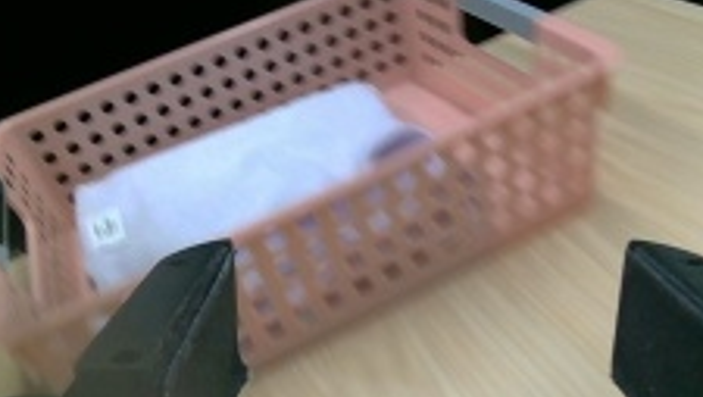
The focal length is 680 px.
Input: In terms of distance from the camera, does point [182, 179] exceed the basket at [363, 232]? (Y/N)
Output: Y.
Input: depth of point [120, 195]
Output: 38.3 centimetres.
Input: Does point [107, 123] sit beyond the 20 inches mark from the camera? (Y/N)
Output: N.
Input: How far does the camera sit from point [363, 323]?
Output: 32.4 centimetres.
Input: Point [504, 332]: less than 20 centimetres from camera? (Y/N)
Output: N.
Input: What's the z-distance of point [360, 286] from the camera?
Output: 31.4 centimetres.
